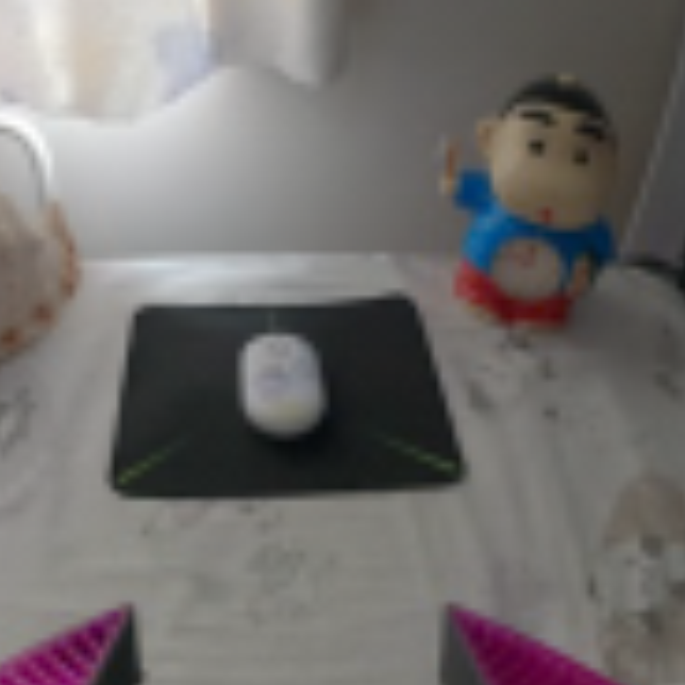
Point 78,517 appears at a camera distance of 39.4 cm.
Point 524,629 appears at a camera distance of 37.0 cm.
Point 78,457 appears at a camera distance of 43.0 cm.
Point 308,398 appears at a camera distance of 46.1 cm.
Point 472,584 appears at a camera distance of 39.3 cm.
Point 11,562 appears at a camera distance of 36.0 cm.
